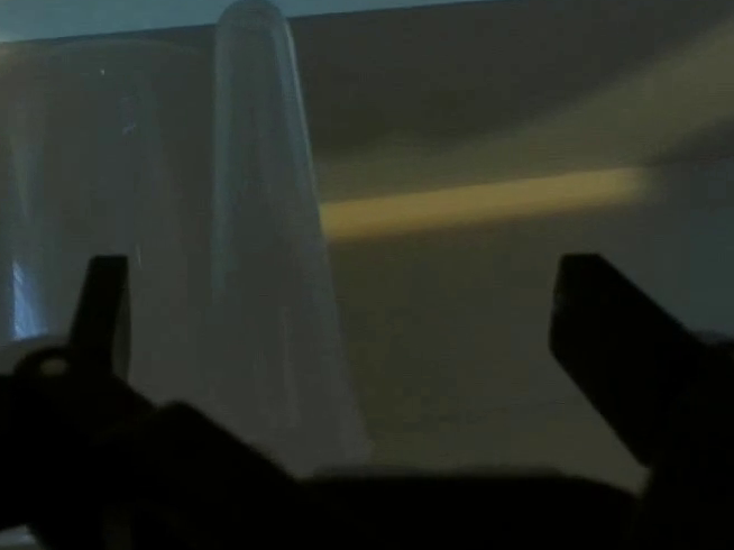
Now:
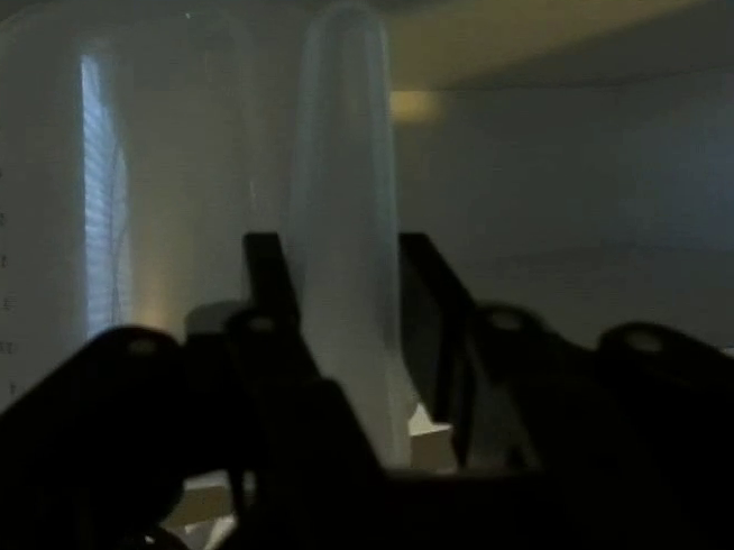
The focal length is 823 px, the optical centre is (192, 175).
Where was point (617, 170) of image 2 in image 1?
out of view
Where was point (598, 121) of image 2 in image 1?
out of view
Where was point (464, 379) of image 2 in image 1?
on the gripper
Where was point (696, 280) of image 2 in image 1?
out of view
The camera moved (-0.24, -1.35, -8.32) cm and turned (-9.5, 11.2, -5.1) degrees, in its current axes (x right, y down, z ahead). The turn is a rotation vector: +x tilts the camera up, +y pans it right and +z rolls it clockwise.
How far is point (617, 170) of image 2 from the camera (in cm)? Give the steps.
Match in image 1: out of view, so can't triangulate
Depth ≈ 85.6 cm
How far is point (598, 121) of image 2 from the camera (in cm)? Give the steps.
Match in image 1: out of view, so can't triangulate
Depth ≈ 84.7 cm
